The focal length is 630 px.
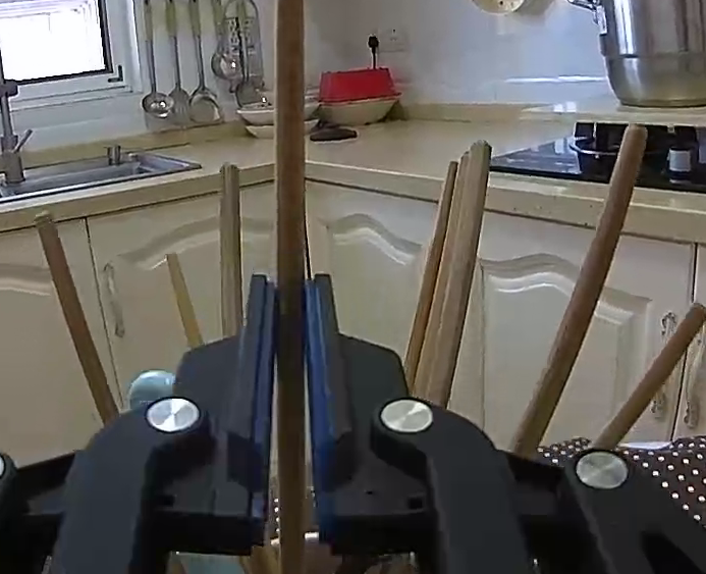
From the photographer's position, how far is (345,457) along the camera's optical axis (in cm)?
7.9

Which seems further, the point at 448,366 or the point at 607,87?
the point at 607,87

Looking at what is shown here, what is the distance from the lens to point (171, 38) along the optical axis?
1.48 metres

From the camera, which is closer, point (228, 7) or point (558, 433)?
point (558, 433)

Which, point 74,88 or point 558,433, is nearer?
point 558,433

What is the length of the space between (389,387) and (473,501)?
0.03 m

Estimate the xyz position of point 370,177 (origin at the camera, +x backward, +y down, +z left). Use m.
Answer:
(-0.995, -0.173, -0.028)

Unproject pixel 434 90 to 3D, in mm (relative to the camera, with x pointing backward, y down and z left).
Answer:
(-1584, -508, -219)

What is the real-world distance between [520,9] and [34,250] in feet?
3.58

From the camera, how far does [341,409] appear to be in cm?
8.4

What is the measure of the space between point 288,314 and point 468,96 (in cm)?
149.6

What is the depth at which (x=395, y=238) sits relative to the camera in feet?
3.25

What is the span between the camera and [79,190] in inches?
39.77

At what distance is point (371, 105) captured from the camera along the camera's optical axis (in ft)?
5.21

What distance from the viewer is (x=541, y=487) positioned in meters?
0.08

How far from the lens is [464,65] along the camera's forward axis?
4.837 ft

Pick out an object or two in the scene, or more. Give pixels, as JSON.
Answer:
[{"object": "long wooden stick", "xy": [288, 137]}]
